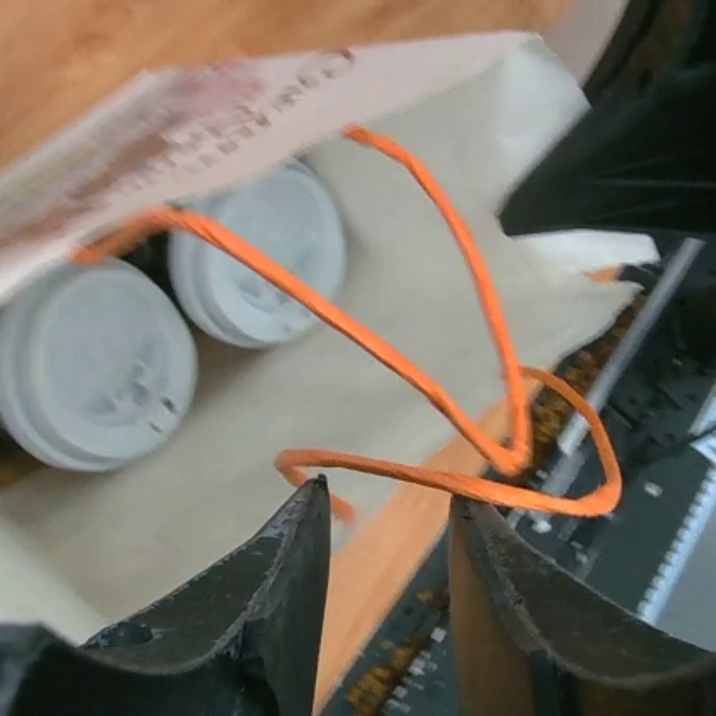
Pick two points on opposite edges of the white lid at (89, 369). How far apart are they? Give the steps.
Actual size: about 8.4 cm
Edges: (4, 426), (177, 311)
Size in pixels = sqrt((177 - 4)^2 + (426 - 311)^2) = 208 px
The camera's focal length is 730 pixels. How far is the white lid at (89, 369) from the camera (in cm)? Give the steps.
Depth = focal length * actual size / size in pixels = 730 * 8.4 / 208 = 29.5 cm
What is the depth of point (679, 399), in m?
0.55
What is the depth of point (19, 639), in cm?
3.5
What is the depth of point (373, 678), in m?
0.45
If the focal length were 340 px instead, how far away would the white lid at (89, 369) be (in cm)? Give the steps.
Depth = focal length * actual size / size in pixels = 340 * 8.4 / 208 = 13.7 cm
